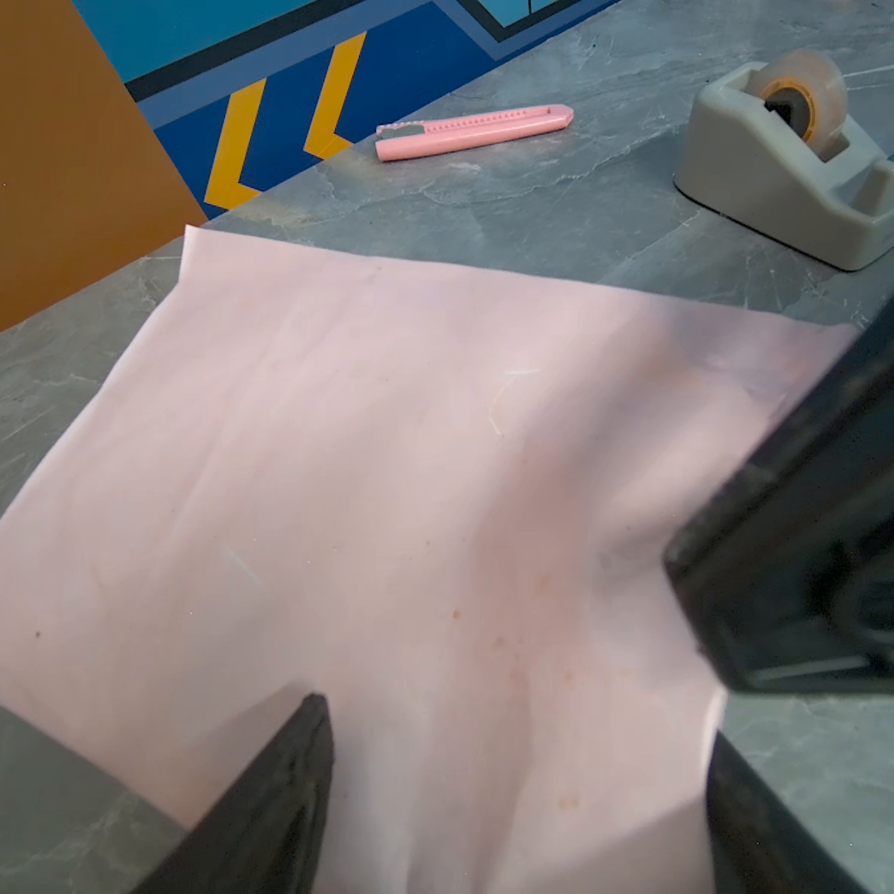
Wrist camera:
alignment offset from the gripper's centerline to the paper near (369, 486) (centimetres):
left 3.1 / up 2.1
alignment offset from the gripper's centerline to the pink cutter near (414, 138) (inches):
left 2.1 / up 4.2
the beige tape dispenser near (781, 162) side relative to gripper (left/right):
right
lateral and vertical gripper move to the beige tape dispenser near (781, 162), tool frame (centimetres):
right 14.4 / up 9.0
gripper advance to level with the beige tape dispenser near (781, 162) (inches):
8.5
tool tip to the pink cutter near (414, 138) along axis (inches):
13.6
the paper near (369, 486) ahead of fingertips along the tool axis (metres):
0.046
